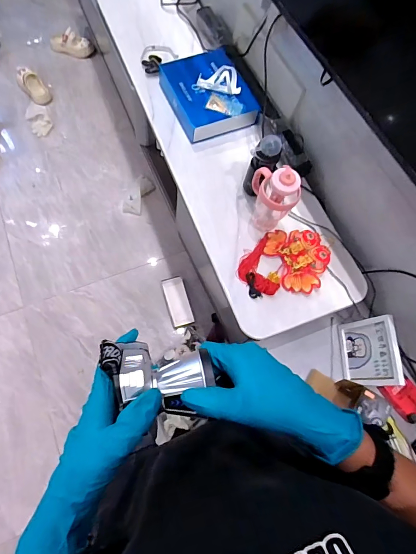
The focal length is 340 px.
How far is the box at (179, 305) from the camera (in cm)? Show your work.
Edges: (170, 278), (184, 326)
Real span ≈ 22.8 cm
Apparent span = √((184 − 170)² + (326 − 278)²) = 50 px
Distance = focal length × real span ÷ apparent span = 340 × 22.8 ÷ 50 = 155.0 cm
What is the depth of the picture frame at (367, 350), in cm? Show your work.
Edges: (374, 316), (374, 386)
Real span ≈ 19.3 cm
Apparent span = 386 − 316 = 70 px
Distance = focal length × real span ÷ apparent span = 340 × 19.3 ÷ 70 = 93.7 cm
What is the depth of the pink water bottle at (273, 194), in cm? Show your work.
Edges: (266, 167), (266, 232)
Real span ≈ 17.7 cm
Apparent span = 232 − 167 = 65 px
Distance = focal length × real span ÷ apparent span = 340 × 17.7 ÷ 65 = 92.6 cm
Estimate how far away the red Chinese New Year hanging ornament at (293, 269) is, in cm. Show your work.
Edges: (239, 262), (330, 262)
Real span ≈ 26.1 cm
Apparent span = 330 − 239 = 91 px
Distance = focal length × real span ÷ apparent span = 340 × 26.1 ÷ 91 = 97.5 cm
